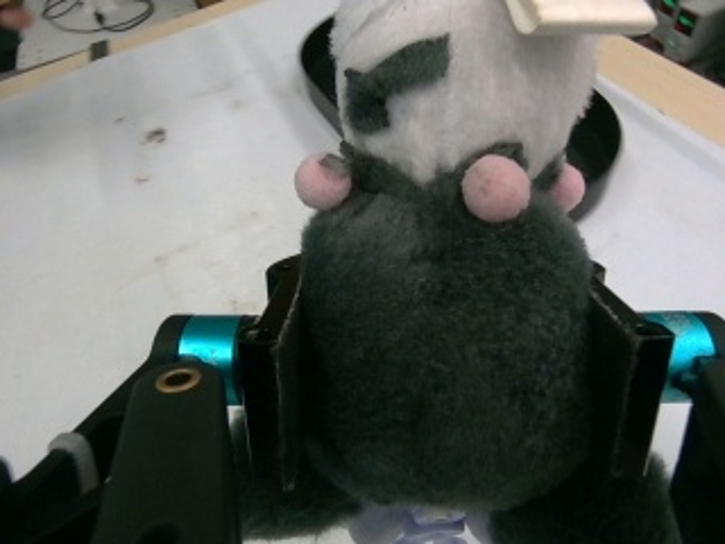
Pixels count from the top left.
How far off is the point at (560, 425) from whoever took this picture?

6.5 cm

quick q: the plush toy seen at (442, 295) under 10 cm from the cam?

Yes

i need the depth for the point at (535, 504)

7.1 cm

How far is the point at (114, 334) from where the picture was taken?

30.2 cm

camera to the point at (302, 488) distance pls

7.8 cm

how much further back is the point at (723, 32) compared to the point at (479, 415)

128.5 cm

